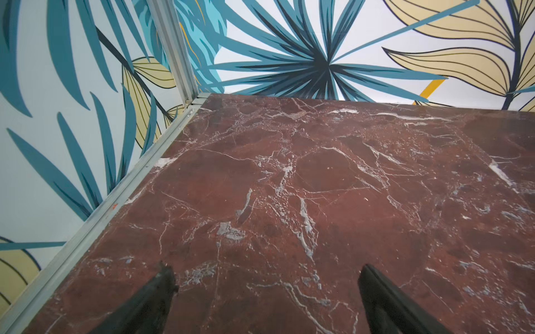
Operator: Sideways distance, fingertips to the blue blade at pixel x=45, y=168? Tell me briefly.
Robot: Should be 25.9 centimeters left.
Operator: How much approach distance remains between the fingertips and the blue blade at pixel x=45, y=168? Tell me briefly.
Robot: About 13.2 centimeters along the axis.
